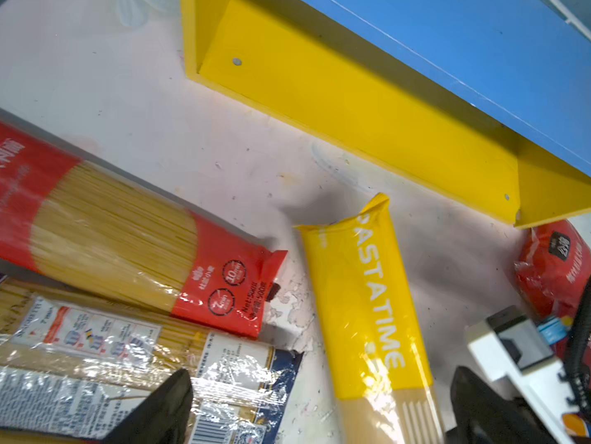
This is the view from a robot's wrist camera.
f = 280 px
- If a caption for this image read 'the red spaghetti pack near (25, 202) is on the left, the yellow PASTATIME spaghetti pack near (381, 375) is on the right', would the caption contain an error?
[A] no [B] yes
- [A] no
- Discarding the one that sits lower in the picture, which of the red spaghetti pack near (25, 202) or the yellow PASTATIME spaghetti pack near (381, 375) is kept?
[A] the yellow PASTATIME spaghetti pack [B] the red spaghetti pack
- [B] the red spaghetti pack
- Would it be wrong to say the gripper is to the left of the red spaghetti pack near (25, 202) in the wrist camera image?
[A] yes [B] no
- [A] yes
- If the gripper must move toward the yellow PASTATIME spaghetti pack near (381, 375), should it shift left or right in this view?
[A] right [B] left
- [A] right
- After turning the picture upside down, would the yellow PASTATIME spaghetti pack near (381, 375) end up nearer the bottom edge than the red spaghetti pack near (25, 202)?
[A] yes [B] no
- [B] no
